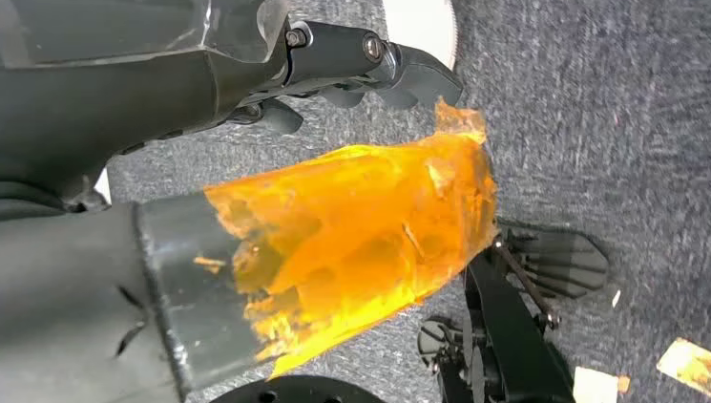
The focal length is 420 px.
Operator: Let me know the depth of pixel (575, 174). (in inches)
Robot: That's 16.8 in.
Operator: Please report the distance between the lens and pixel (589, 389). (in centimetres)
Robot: Its depth is about 46.3 cm.
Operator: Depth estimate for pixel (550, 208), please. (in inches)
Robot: Depth: 17.5 in.
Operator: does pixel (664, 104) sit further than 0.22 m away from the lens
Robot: yes
